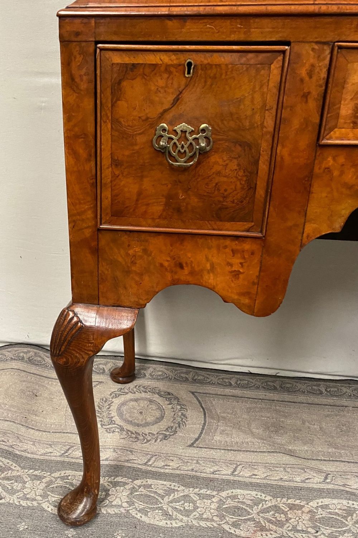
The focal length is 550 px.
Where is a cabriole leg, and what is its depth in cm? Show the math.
Pixel: (79, 390)
Opposite edges: (77, 524), (88, 304)
Size in pixels = sqrt((88 - 77)^2 + (524 - 304)^2) = 220 px
Physical size: about 38.0 cm
Depth = focal length * physical size / size in pixels = 550 * 38.0 / 220 = 95.0 cm
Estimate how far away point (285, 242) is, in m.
0.874
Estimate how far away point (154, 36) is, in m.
0.793
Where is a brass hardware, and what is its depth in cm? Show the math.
Pixel: (182, 147)
Opposite edges: (153, 144), (212, 142)
Size in pixels = sqrt((212 - 153)^2 + (144 - 142)^2) = 59 px
Physical size: about 9.0 cm
Depth = focal length * physical size / size in pixels = 550 * 9.0 / 59 = 83.9 cm
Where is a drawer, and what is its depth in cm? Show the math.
Pixel: (187, 137)
Opposite edges: (142, 228), (231, 46)
Size in pixels = sqrt((231 - 142)^2 + (228 - 46)^2) = 203 px
Physical size: about 30.4 cm
Depth = focal length * physical size / size in pixels = 550 * 30.4 / 203 = 82.4 cm
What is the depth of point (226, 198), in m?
0.858
